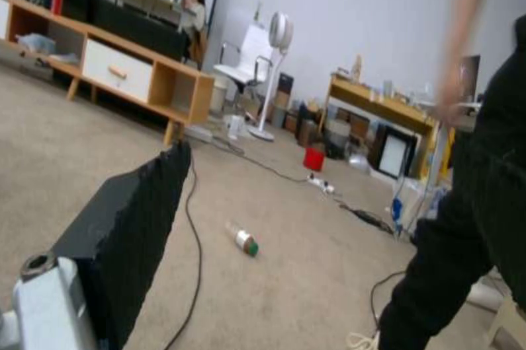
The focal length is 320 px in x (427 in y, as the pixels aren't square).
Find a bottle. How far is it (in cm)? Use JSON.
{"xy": [247, 243], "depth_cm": 119.6}
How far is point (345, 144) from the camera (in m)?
4.055
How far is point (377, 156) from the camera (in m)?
3.972
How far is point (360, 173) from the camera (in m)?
3.611
